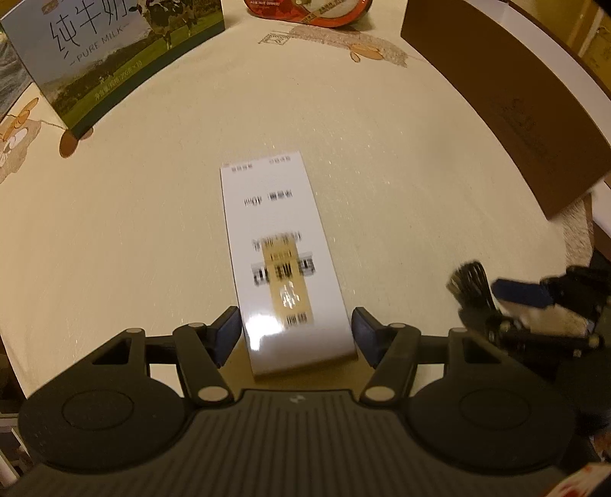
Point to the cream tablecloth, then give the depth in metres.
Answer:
(152, 229), 0.216 metres

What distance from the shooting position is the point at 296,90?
0.908ft

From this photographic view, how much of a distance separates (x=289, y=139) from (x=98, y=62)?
0.826 feet

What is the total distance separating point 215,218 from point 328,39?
0.30 m

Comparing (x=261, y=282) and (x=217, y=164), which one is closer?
(x=261, y=282)

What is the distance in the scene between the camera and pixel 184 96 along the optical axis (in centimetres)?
27.8

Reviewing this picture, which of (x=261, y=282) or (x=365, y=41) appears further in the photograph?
(x=365, y=41)

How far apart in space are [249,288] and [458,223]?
184mm

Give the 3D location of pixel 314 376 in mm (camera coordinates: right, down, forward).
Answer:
(12, 87, 172)

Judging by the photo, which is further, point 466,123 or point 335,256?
point 466,123

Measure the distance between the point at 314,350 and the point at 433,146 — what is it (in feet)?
0.74

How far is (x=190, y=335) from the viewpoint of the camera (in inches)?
3.69

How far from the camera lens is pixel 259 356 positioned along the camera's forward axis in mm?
133

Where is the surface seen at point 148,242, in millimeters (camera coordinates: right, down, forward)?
(-121, -1, 212)

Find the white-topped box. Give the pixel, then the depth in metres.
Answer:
(284, 260), 0.154 metres

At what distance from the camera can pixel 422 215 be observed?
221 millimetres

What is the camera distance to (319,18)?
33.0 cm

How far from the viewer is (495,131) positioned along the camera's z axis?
10.11 inches

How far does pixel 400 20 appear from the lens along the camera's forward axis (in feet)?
1.19
